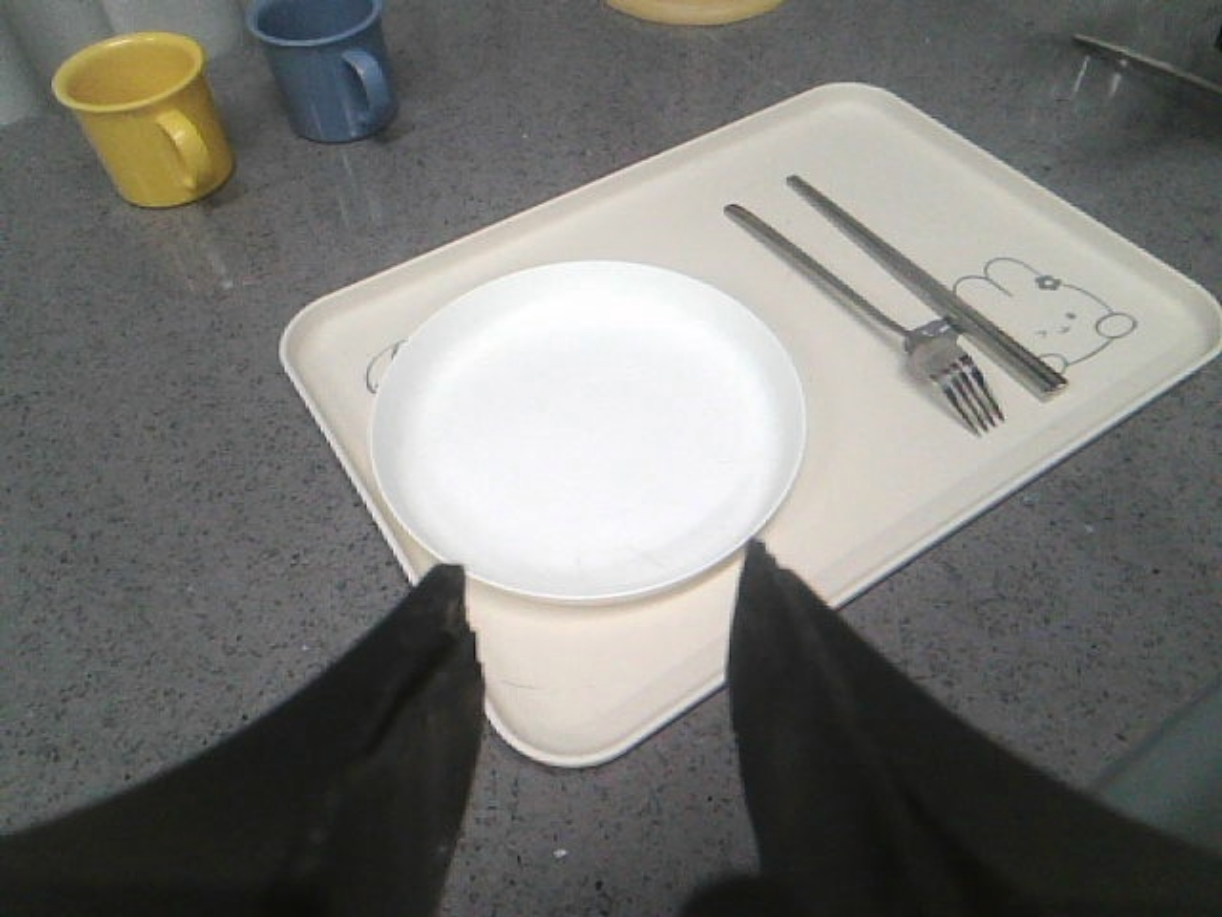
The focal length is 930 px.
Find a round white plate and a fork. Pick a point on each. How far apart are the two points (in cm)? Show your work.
Round white plate: pixel (592, 421), depth: about 41.2 cm
Fork: pixel (940, 362), depth: about 41.0 cm
Gap in the image plane: about 15.4 cm
Depth gap = 41.2 - 41.0 = 0.2 cm
Straight-line distance = sqrt(gap in the image plane^2 + depth gap^2) = sqrt(15.4^2 + 0.2^2) = 15.4 cm
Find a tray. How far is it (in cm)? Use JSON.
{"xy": [583, 679], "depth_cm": 33.9}
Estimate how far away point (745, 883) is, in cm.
9.6
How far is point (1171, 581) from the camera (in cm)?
35.6
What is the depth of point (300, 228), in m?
0.516
